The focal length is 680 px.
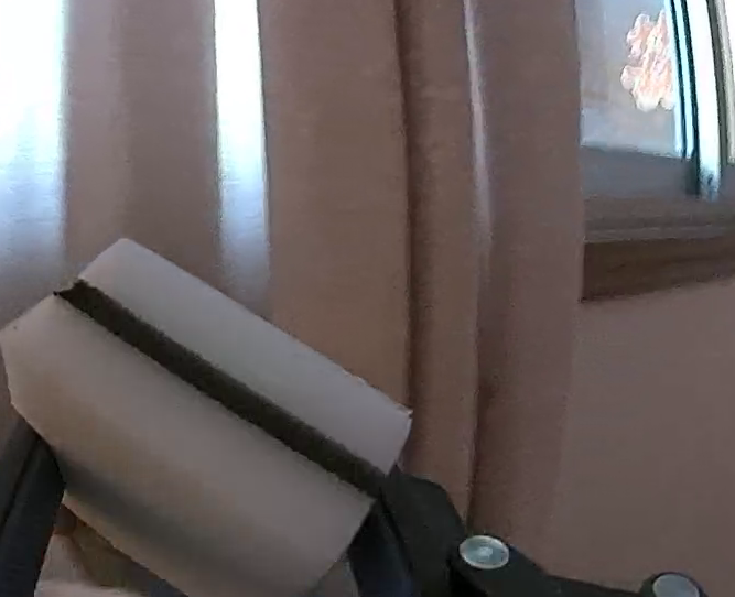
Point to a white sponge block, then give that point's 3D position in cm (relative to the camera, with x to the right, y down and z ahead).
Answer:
[207, 433], at (-2.1, 1.9, 9.0)

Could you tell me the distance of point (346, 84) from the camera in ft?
0.99

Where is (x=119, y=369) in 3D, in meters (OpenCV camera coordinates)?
(-0.035, 0.010, 0.091)

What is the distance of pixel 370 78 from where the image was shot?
0.986 ft

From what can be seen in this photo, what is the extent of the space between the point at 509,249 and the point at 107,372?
35.3 centimetres

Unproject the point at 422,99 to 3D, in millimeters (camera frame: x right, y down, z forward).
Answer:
(28, -91, 308)

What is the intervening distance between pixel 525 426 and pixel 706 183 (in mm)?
726

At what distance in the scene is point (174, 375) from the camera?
9.3 centimetres

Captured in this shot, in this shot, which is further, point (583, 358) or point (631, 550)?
point (631, 550)

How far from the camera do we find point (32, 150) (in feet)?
1.08

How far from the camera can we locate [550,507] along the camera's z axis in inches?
18.09

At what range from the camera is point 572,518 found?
689 millimetres

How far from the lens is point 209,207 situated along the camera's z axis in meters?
0.38

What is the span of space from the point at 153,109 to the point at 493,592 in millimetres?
334

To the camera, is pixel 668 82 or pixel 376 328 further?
pixel 668 82

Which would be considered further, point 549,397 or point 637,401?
point 637,401

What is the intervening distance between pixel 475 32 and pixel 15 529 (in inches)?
15.01

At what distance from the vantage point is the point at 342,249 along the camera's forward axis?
31.6 centimetres
